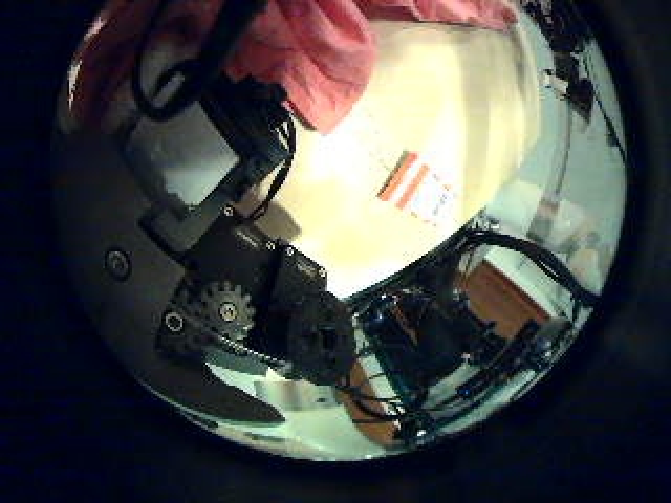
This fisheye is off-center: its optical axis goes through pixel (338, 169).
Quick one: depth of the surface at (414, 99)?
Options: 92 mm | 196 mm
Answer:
92 mm
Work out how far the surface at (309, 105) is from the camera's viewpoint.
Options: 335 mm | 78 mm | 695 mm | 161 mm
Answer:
78 mm
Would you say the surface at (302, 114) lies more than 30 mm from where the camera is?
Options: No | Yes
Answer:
Yes
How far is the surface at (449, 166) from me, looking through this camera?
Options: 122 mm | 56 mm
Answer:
122 mm
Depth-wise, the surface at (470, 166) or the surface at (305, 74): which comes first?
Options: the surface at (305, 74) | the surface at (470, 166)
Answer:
the surface at (305, 74)
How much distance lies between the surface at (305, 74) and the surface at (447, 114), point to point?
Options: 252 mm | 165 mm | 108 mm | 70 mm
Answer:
108 mm
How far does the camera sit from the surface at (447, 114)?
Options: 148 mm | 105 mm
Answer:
105 mm
